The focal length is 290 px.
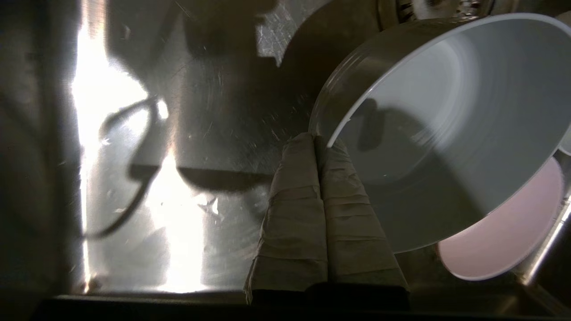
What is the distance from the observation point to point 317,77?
9.08 inches

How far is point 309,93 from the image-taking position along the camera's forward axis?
0.759 ft
